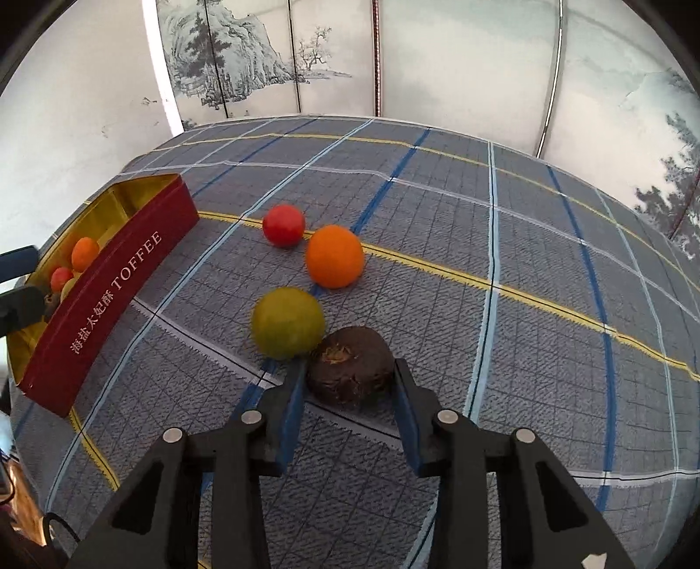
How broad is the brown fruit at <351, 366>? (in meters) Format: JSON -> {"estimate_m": 0.038}
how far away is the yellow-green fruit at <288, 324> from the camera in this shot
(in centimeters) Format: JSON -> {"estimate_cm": 11.5}
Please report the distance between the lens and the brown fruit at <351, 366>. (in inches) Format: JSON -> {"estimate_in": 4.1}
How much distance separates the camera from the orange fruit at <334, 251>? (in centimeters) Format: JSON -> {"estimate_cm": 14.7}
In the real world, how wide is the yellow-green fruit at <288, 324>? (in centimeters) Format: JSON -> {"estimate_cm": 3.4}
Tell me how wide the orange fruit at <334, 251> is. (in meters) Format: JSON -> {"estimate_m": 0.033}
